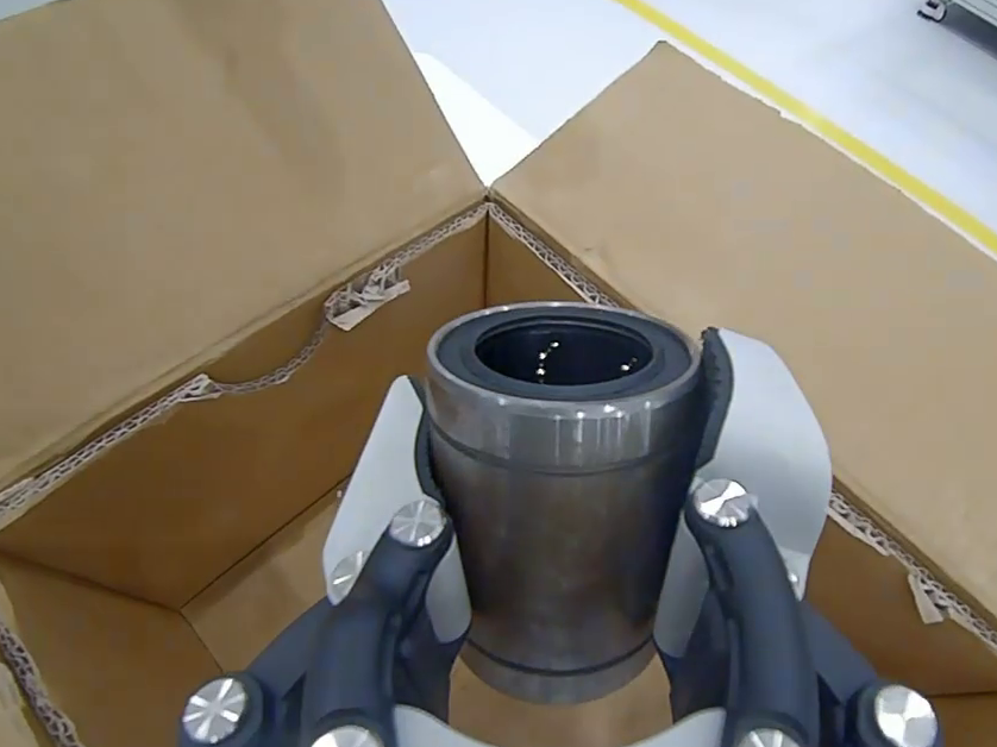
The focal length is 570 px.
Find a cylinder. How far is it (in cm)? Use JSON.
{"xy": [563, 414], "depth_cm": 8.4}
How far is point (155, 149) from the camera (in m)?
0.19
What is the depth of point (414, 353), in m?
0.30
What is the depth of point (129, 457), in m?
0.19
